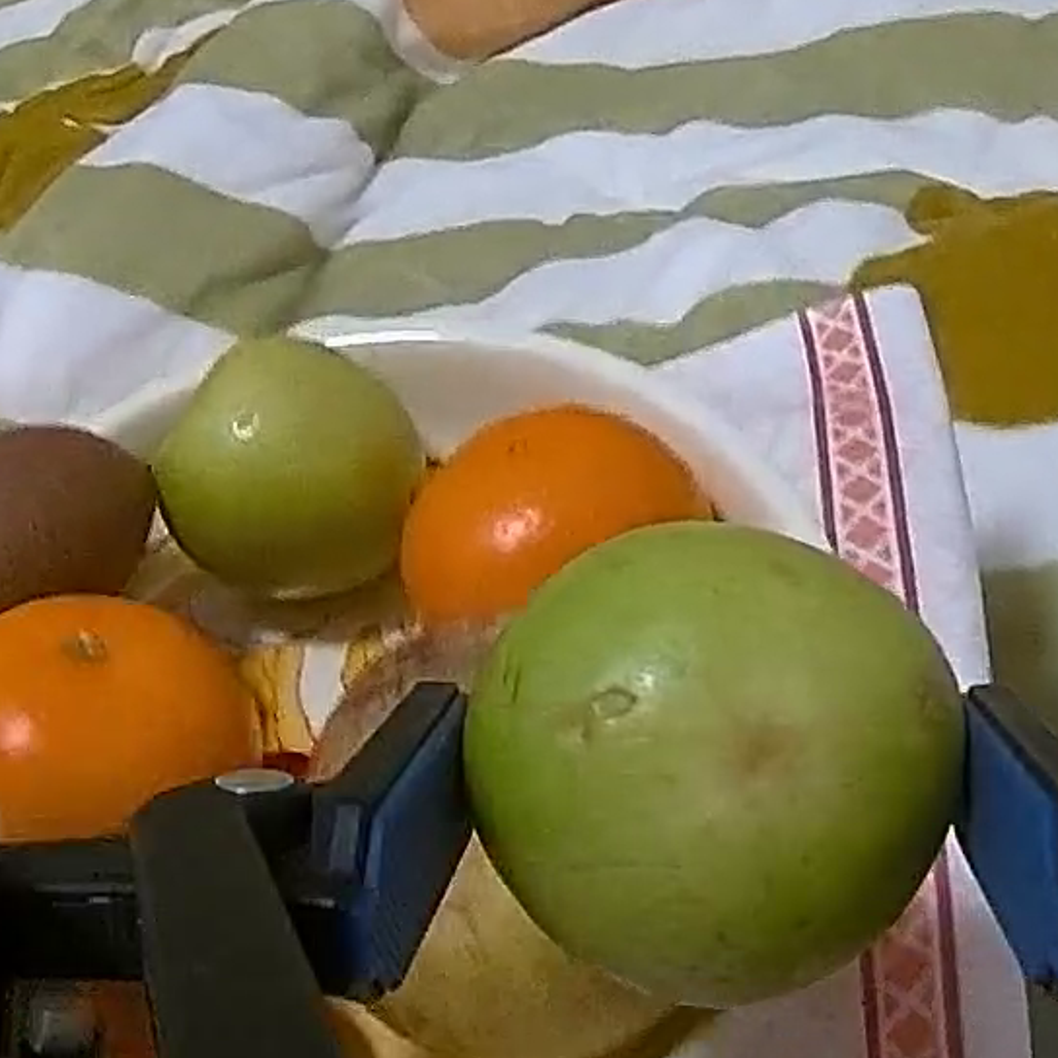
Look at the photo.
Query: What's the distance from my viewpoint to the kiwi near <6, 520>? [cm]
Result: I'd estimate 25 centimeters.
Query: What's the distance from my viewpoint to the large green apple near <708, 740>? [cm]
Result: I'd estimate 12 centimeters.
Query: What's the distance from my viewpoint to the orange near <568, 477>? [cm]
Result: I'd estimate 26 centimeters.
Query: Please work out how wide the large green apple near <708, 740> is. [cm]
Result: Maybe 4 centimeters.
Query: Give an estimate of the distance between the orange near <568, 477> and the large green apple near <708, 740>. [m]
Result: Just about 0.15 meters.
